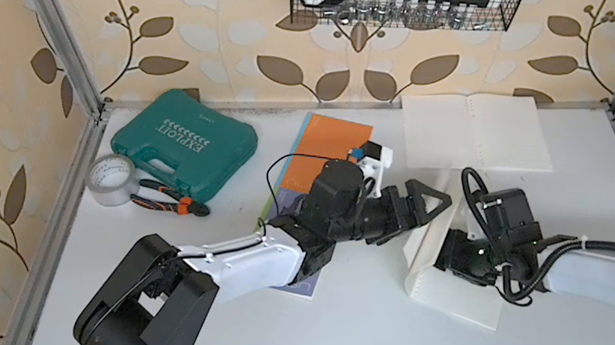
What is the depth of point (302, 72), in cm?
120.5
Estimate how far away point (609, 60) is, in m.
1.170
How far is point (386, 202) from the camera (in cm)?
78.4
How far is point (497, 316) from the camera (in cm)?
90.8
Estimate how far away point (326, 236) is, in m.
0.715
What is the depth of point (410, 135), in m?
1.196
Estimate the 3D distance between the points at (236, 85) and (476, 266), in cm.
66.7
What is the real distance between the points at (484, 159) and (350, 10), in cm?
44.1
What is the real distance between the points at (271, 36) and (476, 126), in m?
0.481
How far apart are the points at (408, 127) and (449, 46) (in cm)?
19.2
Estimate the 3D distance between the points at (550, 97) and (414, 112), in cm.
32.1
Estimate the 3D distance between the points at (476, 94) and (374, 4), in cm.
44.1
